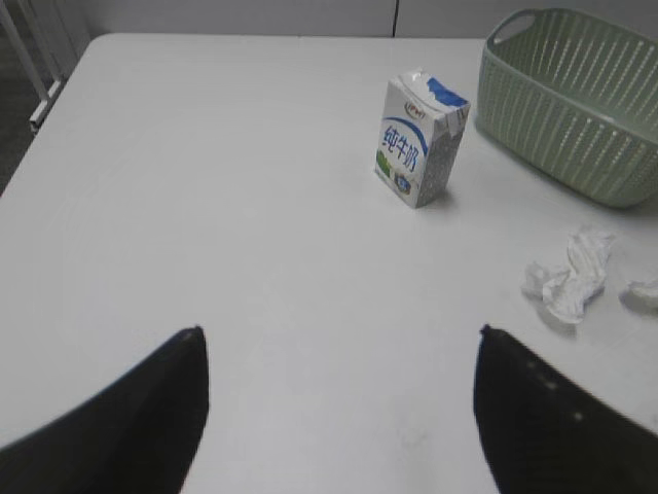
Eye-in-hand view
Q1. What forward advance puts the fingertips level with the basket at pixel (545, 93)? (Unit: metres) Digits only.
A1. 0.367

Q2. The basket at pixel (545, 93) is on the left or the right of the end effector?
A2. right

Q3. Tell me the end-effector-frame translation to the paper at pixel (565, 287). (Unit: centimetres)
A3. right by 18.6 / down by 11.3 / forward by 27.0

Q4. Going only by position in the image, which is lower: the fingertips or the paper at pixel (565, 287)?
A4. the fingertips

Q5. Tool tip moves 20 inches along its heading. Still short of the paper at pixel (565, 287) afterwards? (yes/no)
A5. no

